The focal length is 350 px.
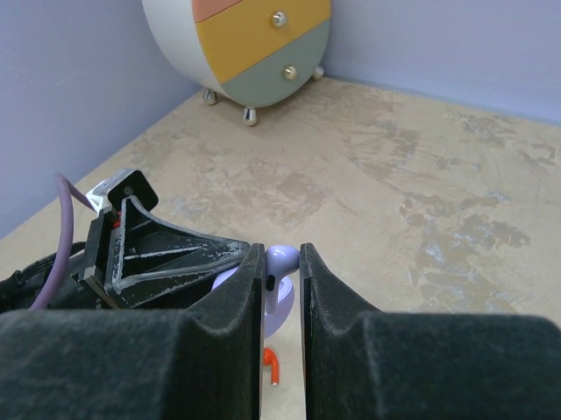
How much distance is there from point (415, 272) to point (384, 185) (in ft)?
0.405

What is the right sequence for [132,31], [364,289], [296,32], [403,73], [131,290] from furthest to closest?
[132,31] → [403,73] → [296,32] → [364,289] → [131,290]

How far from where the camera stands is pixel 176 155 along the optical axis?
558 mm

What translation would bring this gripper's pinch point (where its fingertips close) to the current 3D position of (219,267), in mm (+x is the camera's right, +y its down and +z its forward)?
(-40, 17, 62)

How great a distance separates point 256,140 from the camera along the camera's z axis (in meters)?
0.533

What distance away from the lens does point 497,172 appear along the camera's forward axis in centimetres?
39.1

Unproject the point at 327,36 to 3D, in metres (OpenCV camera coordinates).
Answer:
(0.066, -0.288, 0.551)

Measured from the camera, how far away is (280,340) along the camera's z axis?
0.324 metres

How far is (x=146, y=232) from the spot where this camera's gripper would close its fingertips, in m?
0.139

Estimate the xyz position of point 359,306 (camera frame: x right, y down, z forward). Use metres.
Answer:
(0.017, 0.022, 0.081)

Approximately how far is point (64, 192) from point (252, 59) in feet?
1.100

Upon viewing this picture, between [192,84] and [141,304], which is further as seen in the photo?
[192,84]

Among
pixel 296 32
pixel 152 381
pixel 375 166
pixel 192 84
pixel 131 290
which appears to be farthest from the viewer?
pixel 192 84

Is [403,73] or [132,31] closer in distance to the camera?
[403,73]

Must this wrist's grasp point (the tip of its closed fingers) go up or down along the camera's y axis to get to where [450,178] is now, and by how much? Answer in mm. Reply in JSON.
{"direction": "up", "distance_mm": 58}

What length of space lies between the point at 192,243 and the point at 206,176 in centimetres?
29.0

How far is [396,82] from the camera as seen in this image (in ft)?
1.824

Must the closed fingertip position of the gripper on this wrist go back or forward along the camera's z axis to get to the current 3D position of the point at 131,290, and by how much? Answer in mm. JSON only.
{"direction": "forward", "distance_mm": 48}

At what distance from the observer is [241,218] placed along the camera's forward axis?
0.436m

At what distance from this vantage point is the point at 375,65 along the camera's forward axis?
564mm

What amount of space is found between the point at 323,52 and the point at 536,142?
0.336 metres

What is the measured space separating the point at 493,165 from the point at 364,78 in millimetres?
283

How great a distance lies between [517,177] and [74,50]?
64.5cm

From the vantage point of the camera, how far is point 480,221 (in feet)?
1.167

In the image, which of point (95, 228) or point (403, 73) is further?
point (403, 73)

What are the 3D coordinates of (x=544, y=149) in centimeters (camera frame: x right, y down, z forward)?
(30.3, -7.7, 39.8)

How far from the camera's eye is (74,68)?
0.540 m
